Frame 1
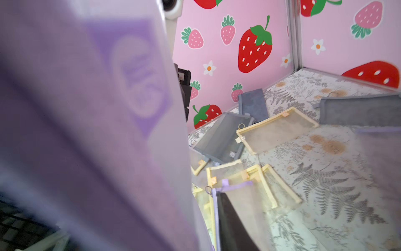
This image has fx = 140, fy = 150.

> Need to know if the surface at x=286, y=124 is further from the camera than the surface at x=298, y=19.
no
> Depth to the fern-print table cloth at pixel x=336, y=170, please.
13.2 inches
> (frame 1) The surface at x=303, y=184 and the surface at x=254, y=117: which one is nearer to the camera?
the surface at x=303, y=184
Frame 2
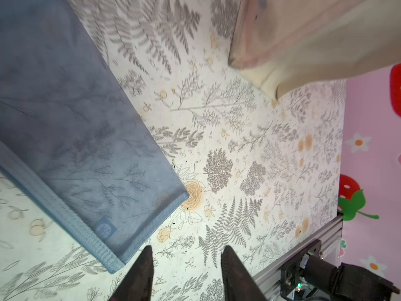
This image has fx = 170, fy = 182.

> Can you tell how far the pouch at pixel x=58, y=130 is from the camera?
5.5 inches
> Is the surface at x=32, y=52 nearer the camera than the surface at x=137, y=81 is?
yes
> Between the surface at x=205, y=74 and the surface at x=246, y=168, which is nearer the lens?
the surface at x=205, y=74
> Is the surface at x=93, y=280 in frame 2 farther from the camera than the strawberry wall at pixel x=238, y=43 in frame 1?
no
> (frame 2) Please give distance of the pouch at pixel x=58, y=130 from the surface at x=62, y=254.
4.2 inches
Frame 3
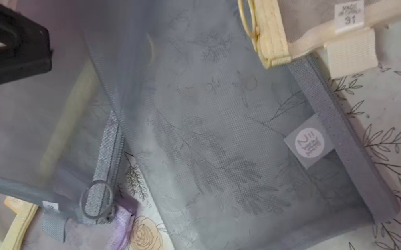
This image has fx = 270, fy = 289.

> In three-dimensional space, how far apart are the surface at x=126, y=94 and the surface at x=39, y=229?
5.3 inches
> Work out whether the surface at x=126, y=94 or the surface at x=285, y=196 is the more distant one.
the surface at x=126, y=94
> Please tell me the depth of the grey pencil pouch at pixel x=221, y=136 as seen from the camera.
6.7 inches
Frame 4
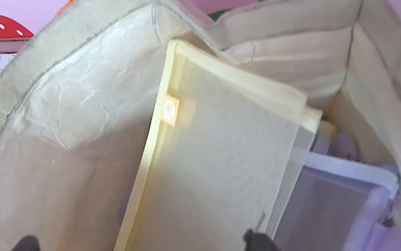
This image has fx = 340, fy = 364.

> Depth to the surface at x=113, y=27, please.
9.3 inches
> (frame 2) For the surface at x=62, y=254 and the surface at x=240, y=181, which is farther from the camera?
the surface at x=240, y=181
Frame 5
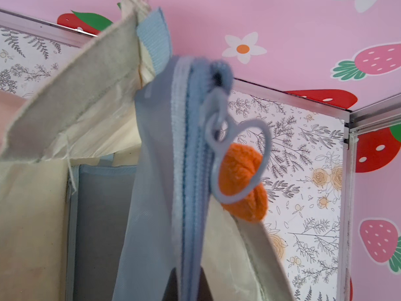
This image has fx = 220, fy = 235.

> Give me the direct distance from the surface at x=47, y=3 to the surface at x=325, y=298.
23.0 inches
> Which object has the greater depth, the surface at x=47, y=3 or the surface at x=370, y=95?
the surface at x=370, y=95
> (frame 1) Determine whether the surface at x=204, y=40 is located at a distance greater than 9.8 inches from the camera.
yes
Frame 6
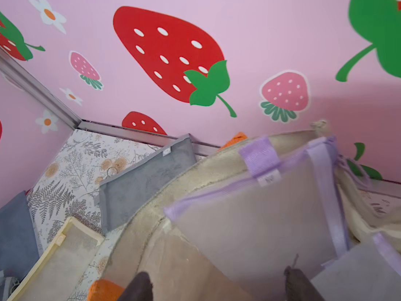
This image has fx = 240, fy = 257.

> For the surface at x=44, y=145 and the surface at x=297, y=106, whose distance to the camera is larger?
the surface at x=44, y=145
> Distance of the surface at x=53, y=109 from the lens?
28.2 inches
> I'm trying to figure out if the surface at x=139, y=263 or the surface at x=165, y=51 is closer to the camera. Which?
the surface at x=139, y=263
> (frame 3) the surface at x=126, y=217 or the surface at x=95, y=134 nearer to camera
the surface at x=126, y=217
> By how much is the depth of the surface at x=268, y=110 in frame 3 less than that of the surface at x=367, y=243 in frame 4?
3.1 inches
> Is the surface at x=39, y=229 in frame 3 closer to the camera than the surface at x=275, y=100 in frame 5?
yes
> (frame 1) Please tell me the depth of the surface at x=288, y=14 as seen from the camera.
23.5 inches
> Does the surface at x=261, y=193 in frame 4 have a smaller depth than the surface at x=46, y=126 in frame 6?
yes
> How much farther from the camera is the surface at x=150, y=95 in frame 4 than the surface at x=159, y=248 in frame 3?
6.0 inches
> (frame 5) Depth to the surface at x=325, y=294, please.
14.1 inches
